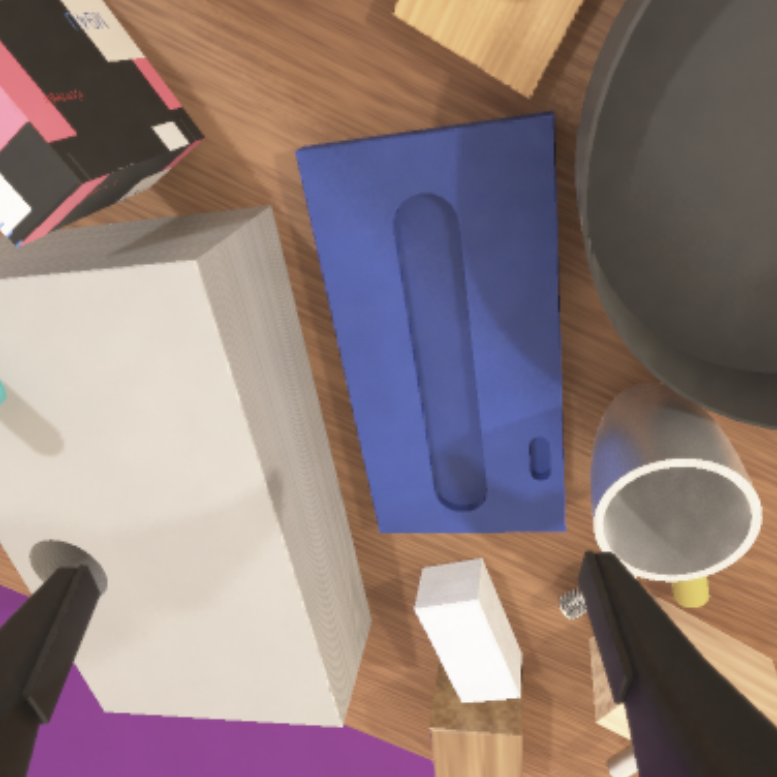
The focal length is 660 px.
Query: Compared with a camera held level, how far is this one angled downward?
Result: about 60°
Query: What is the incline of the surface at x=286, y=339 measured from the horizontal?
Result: about 90°
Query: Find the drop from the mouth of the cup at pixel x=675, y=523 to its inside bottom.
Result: about 5.6 cm
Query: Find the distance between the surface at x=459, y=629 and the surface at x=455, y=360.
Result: about 12.1 cm
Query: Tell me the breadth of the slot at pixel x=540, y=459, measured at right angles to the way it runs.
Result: about 0.8 cm
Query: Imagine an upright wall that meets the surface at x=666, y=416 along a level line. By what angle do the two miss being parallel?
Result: about 4°
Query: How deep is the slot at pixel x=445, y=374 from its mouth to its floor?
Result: about 0.4 cm
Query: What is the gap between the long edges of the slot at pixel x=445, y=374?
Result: about 2.2 cm
